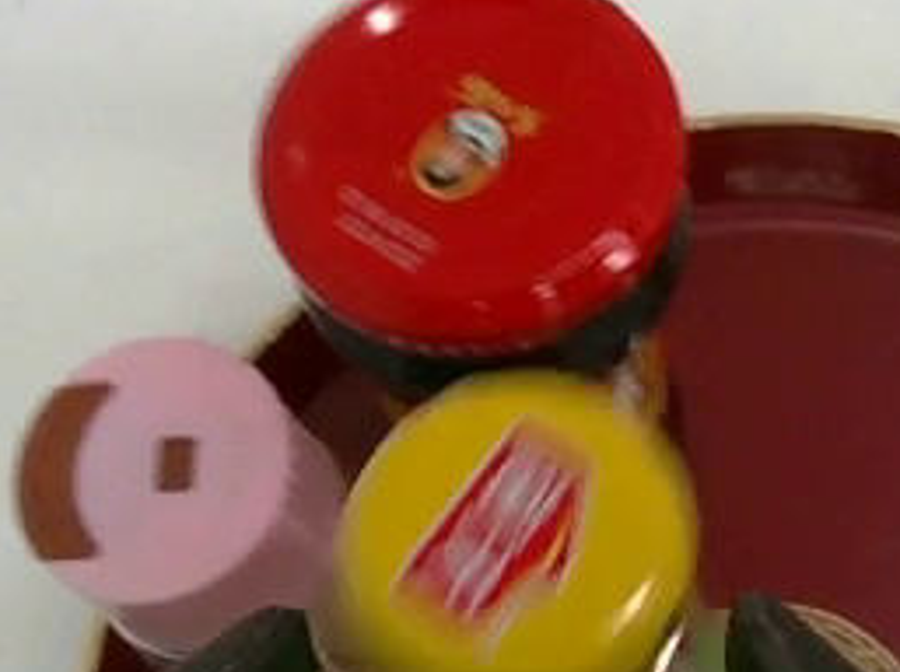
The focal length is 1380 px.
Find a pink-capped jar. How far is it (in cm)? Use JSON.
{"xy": [180, 495], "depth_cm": 22.0}
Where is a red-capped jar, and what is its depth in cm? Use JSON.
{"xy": [471, 162], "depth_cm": 20.6}
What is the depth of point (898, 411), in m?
0.33
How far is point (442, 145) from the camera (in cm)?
20.7
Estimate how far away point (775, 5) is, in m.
0.38
